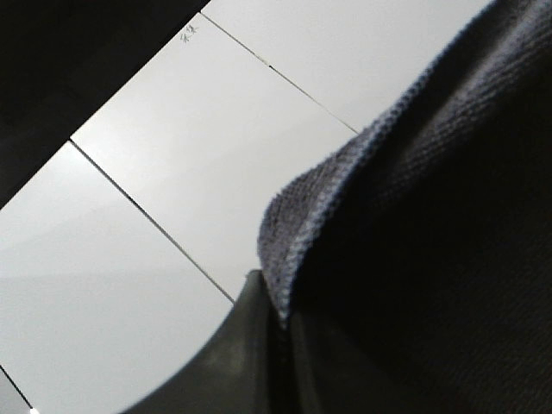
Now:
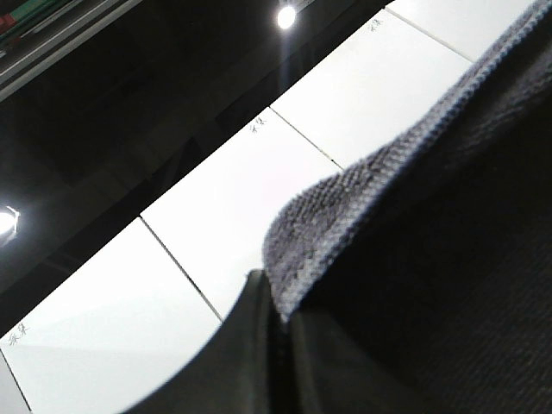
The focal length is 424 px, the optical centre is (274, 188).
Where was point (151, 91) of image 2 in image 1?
[84, 16]
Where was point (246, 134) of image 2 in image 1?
[177, 45]
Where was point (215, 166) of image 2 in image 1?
[146, 81]
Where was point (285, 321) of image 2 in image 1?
on the gripper
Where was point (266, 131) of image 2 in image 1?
[200, 40]
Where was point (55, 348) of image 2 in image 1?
[0, 281]
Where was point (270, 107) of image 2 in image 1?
[201, 12]
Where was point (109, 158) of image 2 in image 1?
[49, 94]
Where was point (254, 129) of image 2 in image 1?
[186, 38]
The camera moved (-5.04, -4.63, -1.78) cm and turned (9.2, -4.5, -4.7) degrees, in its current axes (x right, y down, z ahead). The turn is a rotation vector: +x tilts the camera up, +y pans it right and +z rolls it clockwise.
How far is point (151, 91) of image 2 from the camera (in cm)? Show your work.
Same point in image 1: (84, 16)
Lens distortion: small
Corrected for the turn = (84, 16) rotated by (-9.2, 4.5, 4.7) degrees = (142, 83)
Shift in x = 142 - 151 = -9 px, too small to triangulate
Depth: about 295.8 cm
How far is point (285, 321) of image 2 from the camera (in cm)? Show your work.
Same point in image 1: it moves with the camera, so can't triangulate
Depth: about 9.3 cm
